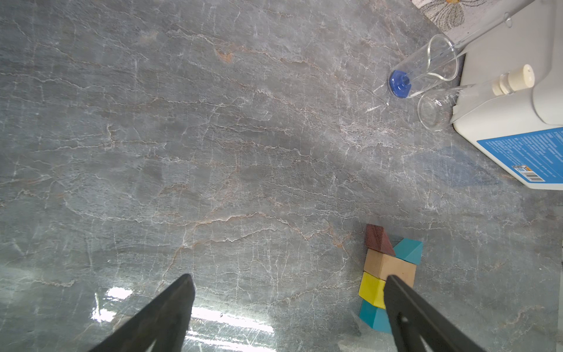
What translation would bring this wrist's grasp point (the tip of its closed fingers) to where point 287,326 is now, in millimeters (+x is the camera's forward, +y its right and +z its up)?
(131, 1, -113)

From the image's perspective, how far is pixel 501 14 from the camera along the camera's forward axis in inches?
13.93

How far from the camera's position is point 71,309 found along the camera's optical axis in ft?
0.542

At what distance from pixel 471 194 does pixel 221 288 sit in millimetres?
444

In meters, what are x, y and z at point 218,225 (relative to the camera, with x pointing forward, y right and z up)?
(0.210, -0.073, -0.051)

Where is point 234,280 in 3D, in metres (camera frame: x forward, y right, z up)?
(0.211, -0.056, -0.106)

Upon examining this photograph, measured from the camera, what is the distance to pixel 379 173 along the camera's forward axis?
0.291m

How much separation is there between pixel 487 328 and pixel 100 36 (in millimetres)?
675

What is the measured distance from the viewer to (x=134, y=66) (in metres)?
0.194

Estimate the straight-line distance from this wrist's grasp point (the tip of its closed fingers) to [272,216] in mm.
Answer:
136

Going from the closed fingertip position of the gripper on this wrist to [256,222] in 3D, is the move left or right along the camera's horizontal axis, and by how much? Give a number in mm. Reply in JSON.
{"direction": "left", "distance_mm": 34}

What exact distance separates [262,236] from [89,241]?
156mm

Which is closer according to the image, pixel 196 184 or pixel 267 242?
pixel 196 184

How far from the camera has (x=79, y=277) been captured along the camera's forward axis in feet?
0.553

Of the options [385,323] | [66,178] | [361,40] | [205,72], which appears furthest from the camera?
[361,40]

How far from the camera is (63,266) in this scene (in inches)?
6.52

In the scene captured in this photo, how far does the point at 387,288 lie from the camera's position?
0.289 feet

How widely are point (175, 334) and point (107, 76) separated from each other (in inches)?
8.59

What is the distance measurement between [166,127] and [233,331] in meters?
0.211

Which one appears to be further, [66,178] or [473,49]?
[473,49]

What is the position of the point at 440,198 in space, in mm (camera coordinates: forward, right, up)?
(333, 261, -37)

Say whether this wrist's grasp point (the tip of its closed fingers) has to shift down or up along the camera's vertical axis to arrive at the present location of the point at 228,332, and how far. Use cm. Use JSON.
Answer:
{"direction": "down", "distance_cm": 10.4}

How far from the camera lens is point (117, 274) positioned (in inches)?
6.98

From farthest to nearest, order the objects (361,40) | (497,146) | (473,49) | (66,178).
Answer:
(473,49) → (497,146) → (361,40) → (66,178)

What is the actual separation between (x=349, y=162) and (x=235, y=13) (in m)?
0.225

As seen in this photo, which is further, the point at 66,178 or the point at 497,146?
the point at 497,146

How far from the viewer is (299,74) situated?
25.8 centimetres
